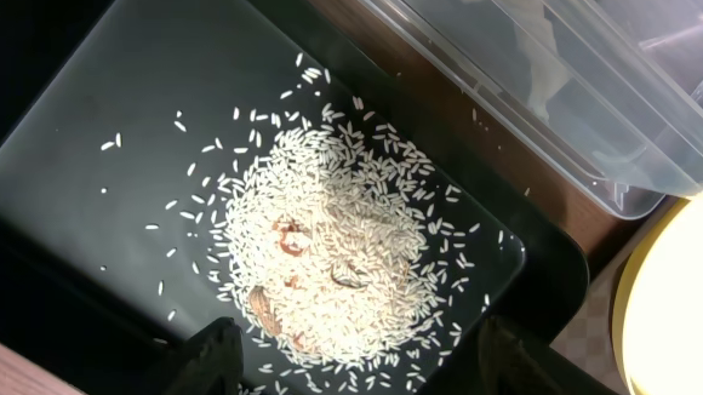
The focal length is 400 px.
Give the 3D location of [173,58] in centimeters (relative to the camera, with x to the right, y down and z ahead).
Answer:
(-8.5, -6.6, 18.9)

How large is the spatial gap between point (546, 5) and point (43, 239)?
23.9 centimetres

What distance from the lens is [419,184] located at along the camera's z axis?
209mm

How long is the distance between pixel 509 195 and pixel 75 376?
0.701 ft

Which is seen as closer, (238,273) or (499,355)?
(499,355)

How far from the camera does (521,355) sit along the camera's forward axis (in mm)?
74

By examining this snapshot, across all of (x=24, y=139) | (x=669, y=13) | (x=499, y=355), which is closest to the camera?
(x=499, y=355)

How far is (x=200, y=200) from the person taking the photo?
19.9cm

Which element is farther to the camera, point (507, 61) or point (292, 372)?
point (292, 372)

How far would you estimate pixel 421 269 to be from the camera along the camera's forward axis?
0.703ft

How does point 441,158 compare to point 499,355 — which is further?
point 441,158

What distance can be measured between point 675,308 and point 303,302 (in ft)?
0.735

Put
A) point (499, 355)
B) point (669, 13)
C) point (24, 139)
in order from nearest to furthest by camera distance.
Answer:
point (499, 355), point (24, 139), point (669, 13)

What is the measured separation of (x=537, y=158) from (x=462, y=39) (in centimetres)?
7.7

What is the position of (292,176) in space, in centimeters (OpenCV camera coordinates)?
(-3.0, -1.1, 20.1)

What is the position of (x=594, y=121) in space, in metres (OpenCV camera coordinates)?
(0.122, -0.038, 0.194)

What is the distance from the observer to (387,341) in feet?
0.717

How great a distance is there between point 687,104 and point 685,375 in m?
0.215

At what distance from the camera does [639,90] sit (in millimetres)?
124

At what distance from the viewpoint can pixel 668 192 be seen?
0.185m

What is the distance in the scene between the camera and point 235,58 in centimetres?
19.1

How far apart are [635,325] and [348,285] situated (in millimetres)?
176

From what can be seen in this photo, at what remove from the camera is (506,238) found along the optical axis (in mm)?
218
